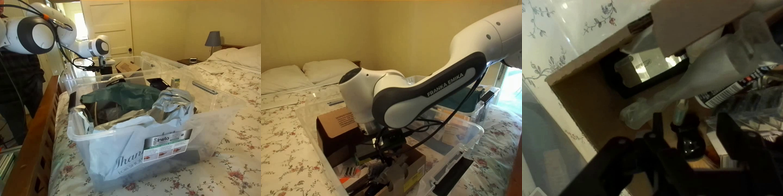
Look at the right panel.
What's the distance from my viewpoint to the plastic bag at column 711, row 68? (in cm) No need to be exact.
roughly 16cm
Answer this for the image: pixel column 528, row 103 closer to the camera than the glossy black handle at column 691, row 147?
no
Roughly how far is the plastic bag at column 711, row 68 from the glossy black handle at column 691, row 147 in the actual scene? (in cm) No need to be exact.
roughly 11cm
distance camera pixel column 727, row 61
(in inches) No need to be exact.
roughly 6in
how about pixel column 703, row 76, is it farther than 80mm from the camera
yes
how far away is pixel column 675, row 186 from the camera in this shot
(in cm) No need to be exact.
roughly 8cm
